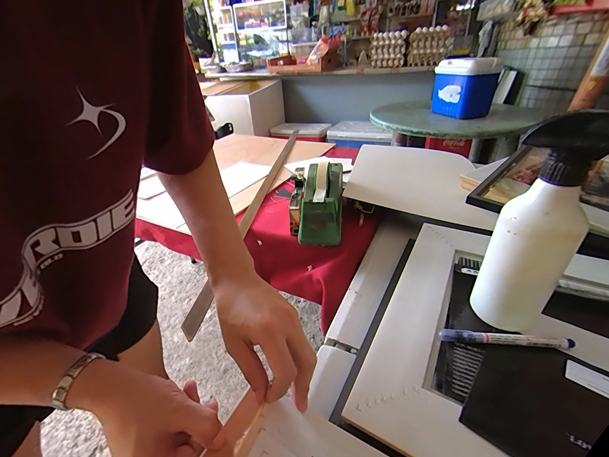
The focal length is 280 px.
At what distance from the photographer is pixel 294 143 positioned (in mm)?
1081

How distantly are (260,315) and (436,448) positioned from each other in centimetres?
18.7

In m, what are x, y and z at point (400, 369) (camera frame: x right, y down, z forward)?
(0.102, 0.150, 0.297)

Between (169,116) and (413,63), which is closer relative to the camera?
(169,116)

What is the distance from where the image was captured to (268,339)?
0.251m

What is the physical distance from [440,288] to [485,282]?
0.071 metres

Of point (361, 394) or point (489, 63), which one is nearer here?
point (361, 394)

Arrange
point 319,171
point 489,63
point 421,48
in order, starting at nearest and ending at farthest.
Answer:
point 319,171 < point 489,63 < point 421,48

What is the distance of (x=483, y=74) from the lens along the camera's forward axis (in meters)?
1.421

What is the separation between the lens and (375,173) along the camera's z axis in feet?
2.678

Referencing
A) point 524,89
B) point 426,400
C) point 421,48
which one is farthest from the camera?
point 421,48

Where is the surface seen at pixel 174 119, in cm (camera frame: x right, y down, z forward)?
(-12.9, -10.8, 27.6)

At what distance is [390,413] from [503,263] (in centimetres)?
19.4

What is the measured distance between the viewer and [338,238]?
51.0 cm

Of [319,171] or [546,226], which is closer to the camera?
[546,226]

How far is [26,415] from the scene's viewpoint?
1.198ft

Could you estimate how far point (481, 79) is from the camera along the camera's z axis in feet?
4.506

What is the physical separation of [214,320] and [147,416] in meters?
1.136

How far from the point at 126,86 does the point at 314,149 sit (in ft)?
2.758

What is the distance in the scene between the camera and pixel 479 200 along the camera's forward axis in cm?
49.2

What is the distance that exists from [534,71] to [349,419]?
7.888 feet

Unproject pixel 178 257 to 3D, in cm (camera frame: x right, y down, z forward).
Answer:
(-78.3, 18.2, 173.5)

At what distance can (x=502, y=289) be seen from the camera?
0.314m
